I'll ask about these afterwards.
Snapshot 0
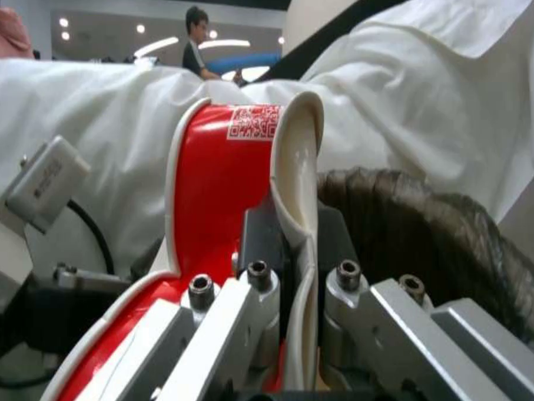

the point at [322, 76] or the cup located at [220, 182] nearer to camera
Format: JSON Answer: {"answer": "cup located at [220, 182]"}
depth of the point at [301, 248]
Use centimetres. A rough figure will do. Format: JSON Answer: {"answer_cm": 11}
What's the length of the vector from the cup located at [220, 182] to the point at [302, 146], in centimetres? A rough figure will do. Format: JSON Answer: {"answer_cm": 5}
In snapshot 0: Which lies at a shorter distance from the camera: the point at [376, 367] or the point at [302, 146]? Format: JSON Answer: {"answer": "point at [376, 367]"}
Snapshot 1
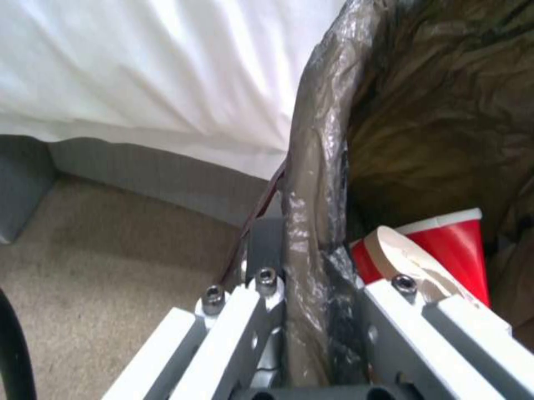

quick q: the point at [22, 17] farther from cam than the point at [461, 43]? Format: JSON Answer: {"answer": true}
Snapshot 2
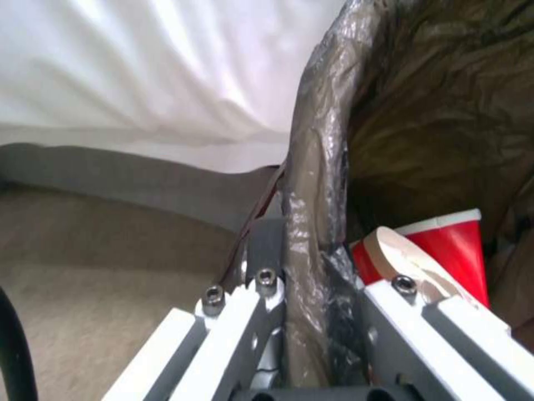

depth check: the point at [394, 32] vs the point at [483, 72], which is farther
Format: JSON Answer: {"answer": "point at [483, 72]"}
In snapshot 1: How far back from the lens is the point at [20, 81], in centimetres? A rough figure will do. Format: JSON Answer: {"answer_cm": 33}
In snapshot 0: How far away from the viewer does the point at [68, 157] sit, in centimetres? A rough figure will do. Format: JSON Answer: {"answer_cm": 19}
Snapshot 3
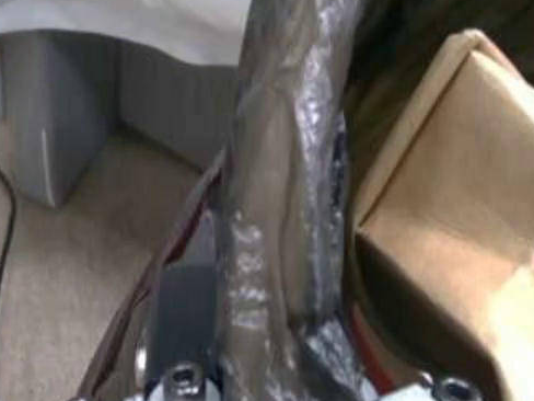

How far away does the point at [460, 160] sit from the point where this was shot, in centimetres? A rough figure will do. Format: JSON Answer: {"answer_cm": 16}
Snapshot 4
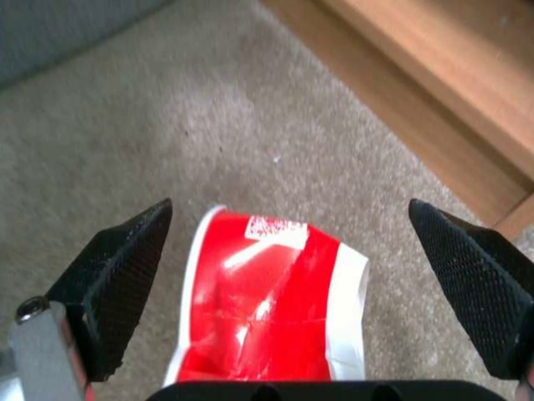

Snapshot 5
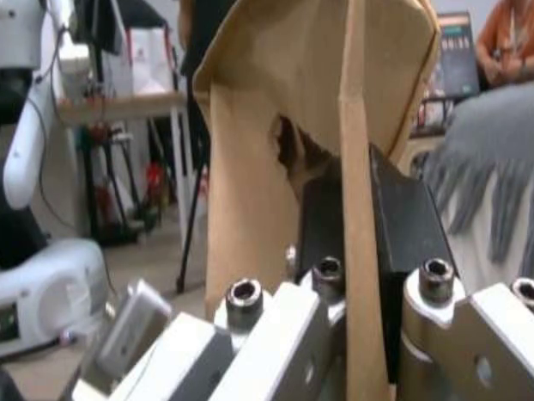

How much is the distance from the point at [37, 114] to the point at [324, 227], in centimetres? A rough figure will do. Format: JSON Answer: {"answer_cm": 152}
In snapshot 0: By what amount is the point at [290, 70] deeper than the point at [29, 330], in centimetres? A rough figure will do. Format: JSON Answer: {"answer_cm": 23}
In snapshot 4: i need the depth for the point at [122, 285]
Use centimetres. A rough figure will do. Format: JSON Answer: {"answer_cm": 8}
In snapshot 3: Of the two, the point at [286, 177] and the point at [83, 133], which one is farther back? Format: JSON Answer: {"answer": "point at [83, 133]"}
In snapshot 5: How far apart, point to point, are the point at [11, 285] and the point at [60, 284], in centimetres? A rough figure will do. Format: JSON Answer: {"answer_cm": 12}
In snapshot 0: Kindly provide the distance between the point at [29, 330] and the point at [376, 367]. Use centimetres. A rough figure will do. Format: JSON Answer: {"answer_cm": 20}
